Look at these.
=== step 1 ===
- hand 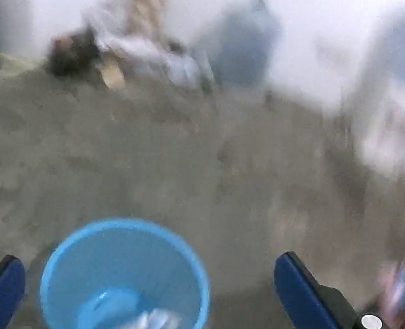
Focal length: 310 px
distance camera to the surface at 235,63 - 4.2 ft.
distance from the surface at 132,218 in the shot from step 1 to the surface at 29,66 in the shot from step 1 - 2.9 ft.
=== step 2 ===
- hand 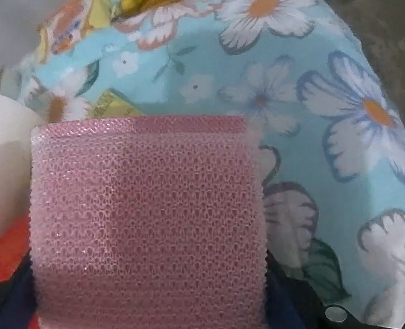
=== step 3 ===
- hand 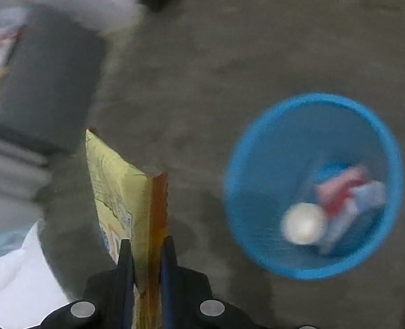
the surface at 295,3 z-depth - 2.3 ft.
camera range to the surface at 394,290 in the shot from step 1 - 2.3 ft.
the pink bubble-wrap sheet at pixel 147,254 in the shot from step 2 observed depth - 0.3 ft.
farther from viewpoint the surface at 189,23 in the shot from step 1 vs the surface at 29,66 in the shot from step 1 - The surface at 189,23 in the shot from step 1.
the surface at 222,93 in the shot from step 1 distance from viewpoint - 4.1 ft.
